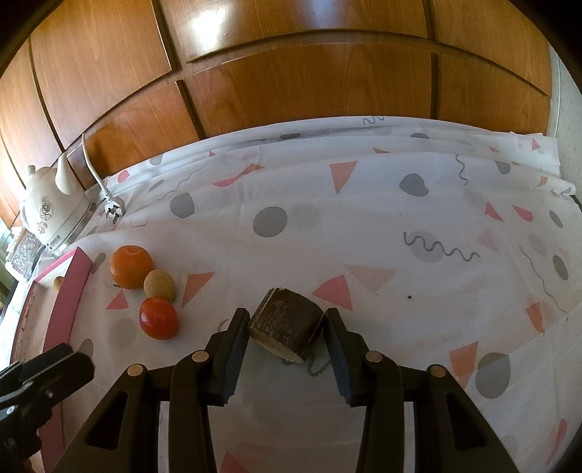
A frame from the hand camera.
Depth estimate for the spot at [457, 170], please.
Options: 9.1 cm | 2.8 cm | 5.0 cm | 16.6 cm
Answer: 16.6 cm
Is the spot at [473, 222] at a shallower depth than the spot at [242, 137]?
Options: Yes | No
Answer: Yes
Give me the depth of the spot at [359, 199].
Options: 8.9 cm | 4.3 cm | 18.3 cm | 37.9 cm
Answer: 18.3 cm
How far into the scene is the spot at [336, 402], counting from the camera?
Options: 16.6 cm | 29.5 cm | 5.2 cm | 9.3 cm
Answer: 9.3 cm
